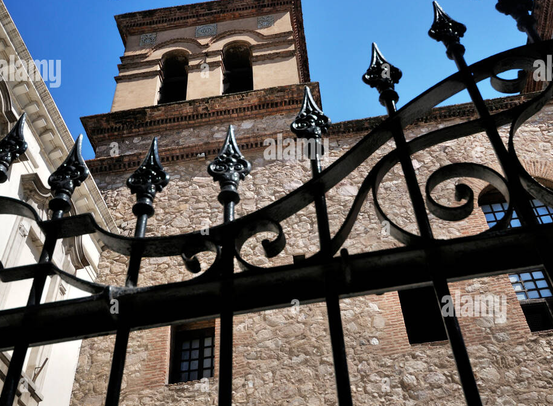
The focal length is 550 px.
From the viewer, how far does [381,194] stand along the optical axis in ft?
28.3

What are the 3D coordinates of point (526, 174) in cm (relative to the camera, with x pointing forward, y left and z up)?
(190, -88, 10)

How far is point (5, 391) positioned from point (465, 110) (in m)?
9.66

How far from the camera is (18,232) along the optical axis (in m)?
7.09

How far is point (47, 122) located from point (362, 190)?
22.9 feet

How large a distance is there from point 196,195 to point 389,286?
8003 millimetres

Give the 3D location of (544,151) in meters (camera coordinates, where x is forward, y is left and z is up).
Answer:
(9.02, -4.47, 0.85)

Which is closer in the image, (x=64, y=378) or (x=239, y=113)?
(x=64, y=378)

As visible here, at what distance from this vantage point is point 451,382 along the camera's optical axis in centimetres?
650

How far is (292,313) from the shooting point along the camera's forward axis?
24.8ft

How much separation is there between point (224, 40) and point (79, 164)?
13219 millimetres

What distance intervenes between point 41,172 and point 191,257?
21.6 ft

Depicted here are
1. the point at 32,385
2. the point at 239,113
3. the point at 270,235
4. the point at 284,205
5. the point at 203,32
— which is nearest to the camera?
the point at 284,205

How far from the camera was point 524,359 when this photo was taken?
6488 millimetres

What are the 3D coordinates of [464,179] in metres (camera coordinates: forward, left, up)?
(8.67, -2.99, 0.38)

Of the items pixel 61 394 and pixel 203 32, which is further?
pixel 203 32

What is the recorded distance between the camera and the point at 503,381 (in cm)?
634

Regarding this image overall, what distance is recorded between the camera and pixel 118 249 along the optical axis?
6.74 ft

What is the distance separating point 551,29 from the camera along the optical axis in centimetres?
1767

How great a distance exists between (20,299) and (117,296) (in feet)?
18.7

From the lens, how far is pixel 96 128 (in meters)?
11.9

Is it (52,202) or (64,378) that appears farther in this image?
(64,378)

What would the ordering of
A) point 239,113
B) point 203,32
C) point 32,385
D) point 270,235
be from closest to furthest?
point 32,385
point 270,235
point 239,113
point 203,32
